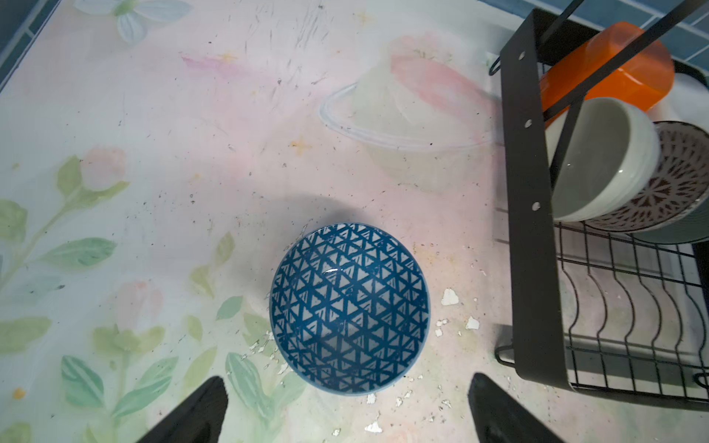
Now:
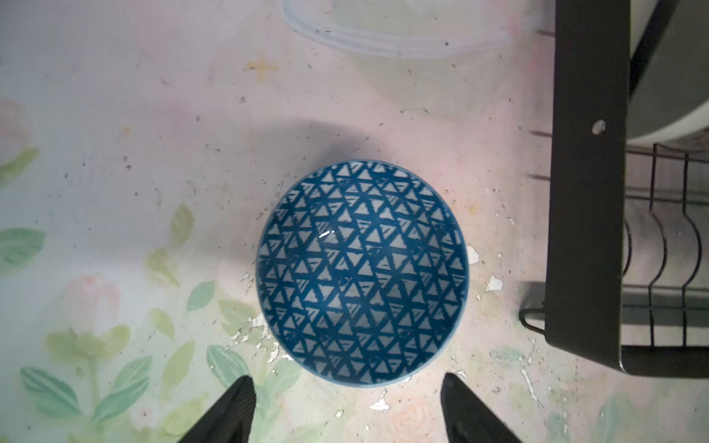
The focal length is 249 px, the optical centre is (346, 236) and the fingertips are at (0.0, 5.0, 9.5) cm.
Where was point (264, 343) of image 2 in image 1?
[276, 355]
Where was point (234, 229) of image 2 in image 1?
[265, 256]
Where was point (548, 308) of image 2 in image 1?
[516, 343]
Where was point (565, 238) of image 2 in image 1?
[523, 285]
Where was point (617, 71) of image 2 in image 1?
[542, 171]
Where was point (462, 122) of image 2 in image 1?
[443, 196]
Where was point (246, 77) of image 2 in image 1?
[288, 151]
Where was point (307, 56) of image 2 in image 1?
[333, 142]
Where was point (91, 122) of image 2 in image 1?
[172, 168]
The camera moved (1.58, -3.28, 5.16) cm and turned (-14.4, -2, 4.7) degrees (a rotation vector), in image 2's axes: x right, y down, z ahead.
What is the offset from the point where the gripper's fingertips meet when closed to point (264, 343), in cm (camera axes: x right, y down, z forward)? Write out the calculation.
In image 1: (276, 355)
Lens distortion: small
With the camera's turn undone = (276, 355) rotated by (14.4, 2, -4.7) degrees = (297, 289)
Shift in y = 289 − 343 = -54 px
Pixels from centre = 289 − 236 = 53 px
Depth = (focal length × move down − pixels from centre × move ahead) / shift = (249 × (-3.28) − 53 × 5.16) / (-54) = (-816.72 − 273.48) / (-54) = -1090.2 / (-54) = 20.2 cm
Right of the camera ≈ -6.7 cm
Down from the camera ≈ 8.1 cm
Offset = (right, down, depth) − fingertips = (-6.7, 8.1, 20.2) − (0.0, 5.0, 9.5) = (-6.7, 3.1, 10.7) cm
Is that point where the fingertips would close? no
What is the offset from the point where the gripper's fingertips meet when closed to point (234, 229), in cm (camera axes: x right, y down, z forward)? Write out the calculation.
In image 1: (265, 256)
Lens distortion: small
With the camera's turn undone = (265, 256) rotated by (14.4, 2, -4.7) degrees = (273, 199)
Shift in x = 273 − 234 = 39 px
Pixels from centre = 273 − 346 = -73 px
Depth = (focal length × move right − pixels from centre × move ahead) / shift = (249 × 1.58 − (-73) × 5.16) / 39 = (393.42 − (-376.68)) / 39 = 770.1 / 39 = 19.7 cm
Right of the camera = (x − centre x) × depth / focal length = (234 − 346) × 19.7 / 249 = -8.9 cm
Down from the camera = (y − centre y) × depth / focal length = (229 − 236) × 19.7 / 249 = -0.6 cm
Offset = (right, down, depth) − fingertips = (-8.9, -0.6, 19.7) − (0.0, 5.0, 9.5) = (-8.9, -5.6, 10.2) cm
Is that point where the fingertips would close? no
